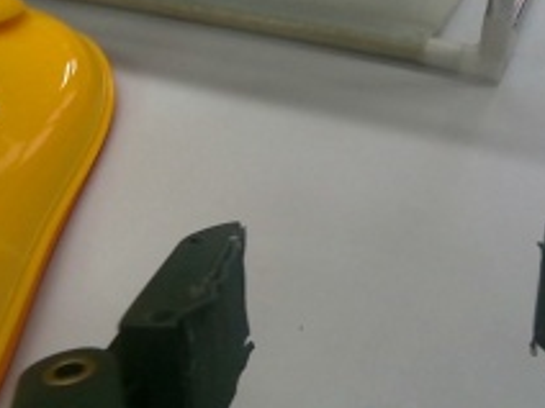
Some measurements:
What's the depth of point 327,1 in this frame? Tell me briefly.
Point 327,1 sits about 280 millimeters away.

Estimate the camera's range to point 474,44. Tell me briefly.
It's 227 millimeters away.

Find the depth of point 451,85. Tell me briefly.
Depth: 228 millimeters.

